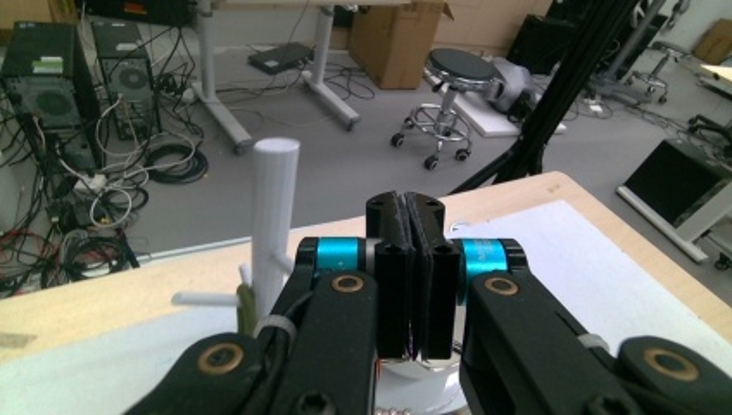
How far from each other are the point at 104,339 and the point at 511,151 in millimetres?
1458

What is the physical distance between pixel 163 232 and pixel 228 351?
1306 mm

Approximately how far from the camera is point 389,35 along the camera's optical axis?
6.983ft

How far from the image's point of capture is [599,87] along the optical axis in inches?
120.38

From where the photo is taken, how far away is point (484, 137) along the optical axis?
84.16 inches

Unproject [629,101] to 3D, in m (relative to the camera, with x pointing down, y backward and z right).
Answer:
(-0.902, -3.151, 2.230)

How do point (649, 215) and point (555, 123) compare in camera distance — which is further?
point (649, 215)

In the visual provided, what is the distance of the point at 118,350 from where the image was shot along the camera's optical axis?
333mm

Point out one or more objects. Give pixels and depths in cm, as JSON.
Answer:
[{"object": "post", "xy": [275, 217], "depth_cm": 18.7}]

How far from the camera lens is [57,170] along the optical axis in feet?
3.98

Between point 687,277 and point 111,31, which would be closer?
point 687,277

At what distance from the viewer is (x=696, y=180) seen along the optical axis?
171.1 centimetres

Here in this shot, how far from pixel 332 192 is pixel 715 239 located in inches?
70.46

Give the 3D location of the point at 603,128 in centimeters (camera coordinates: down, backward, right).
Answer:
(-55.5, -262.3, 167.1)

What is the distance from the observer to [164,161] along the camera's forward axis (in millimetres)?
1415

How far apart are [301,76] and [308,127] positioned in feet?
1.57

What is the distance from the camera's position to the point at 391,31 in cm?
211.2

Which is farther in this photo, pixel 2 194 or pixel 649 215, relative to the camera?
pixel 649 215
